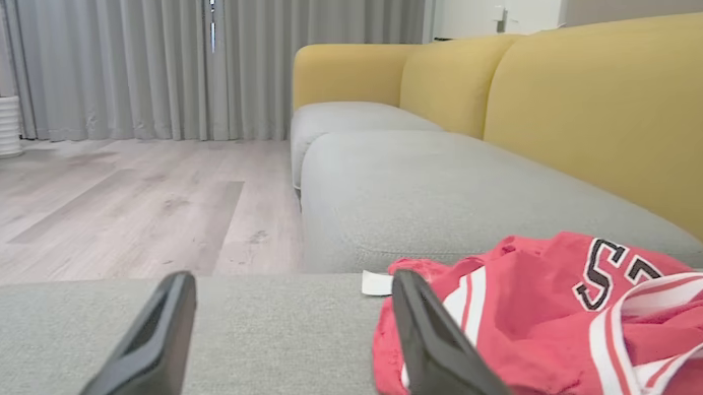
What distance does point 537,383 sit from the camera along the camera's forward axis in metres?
0.234

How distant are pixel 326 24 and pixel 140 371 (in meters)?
3.855

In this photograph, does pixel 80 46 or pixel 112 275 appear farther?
pixel 80 46

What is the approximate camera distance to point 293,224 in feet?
6.057

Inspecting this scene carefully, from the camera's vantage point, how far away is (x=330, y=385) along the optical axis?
302 millimetres

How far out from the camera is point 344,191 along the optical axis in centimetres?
94.1

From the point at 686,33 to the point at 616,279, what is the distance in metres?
0.818

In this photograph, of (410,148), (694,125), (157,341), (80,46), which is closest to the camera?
(157,341)

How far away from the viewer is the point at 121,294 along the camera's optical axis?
42.7 cm

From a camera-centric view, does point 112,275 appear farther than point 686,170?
Yes

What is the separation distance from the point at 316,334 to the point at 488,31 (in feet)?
8.167

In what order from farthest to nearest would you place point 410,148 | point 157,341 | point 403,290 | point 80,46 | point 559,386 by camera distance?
point 80,46, point 410,148, point 559,386, point 403,290, point 157,341

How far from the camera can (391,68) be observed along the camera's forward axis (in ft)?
9.506

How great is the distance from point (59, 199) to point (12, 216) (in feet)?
0.858

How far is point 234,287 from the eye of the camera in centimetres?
44.4

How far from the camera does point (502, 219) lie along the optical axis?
760 millimetres

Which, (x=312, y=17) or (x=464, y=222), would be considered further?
(x=312, y=17)

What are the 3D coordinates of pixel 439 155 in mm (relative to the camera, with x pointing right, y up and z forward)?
(197, 92, 1177)

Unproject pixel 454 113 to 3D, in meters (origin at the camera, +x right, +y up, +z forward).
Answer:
(0.390, 0.319, 2.007)

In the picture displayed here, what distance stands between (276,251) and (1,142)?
2.291m

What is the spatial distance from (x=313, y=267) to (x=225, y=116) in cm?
309.8

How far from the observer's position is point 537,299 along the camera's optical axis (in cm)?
32.4

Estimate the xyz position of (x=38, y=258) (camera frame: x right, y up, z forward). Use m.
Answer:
(-0.969, -0.184, 1.419)
